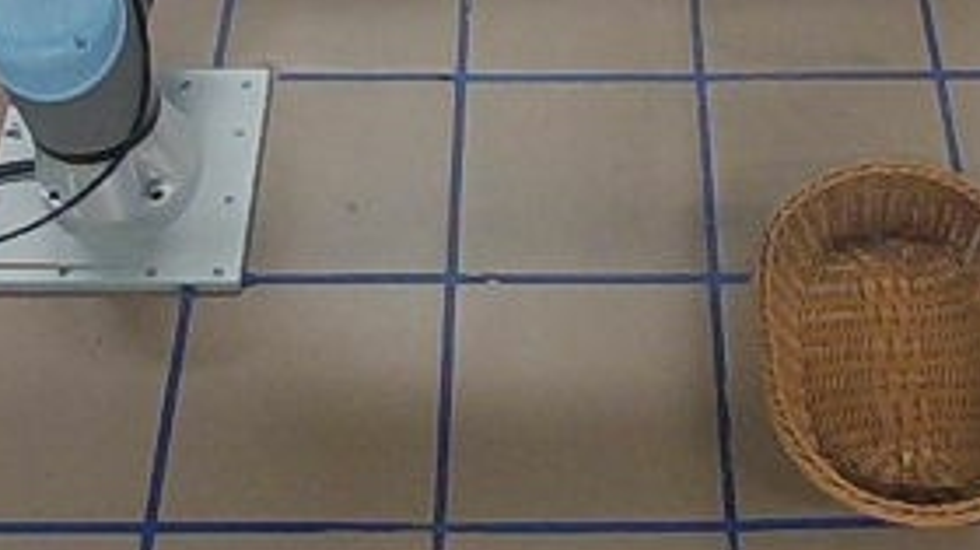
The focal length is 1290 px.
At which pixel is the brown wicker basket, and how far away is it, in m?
(915, 341), 1.122 m
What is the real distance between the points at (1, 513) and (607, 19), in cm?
74.8
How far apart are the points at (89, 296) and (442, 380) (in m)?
0.34
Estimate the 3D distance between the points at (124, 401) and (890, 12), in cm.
84.9
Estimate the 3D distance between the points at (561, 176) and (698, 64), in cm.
19.6
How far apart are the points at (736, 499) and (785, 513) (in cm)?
4.2
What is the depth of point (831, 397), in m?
1.10
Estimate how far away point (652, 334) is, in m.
1.15
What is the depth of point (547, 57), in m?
1.31
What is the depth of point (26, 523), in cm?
106.5
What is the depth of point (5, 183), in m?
1.22
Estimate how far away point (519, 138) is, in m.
1.26
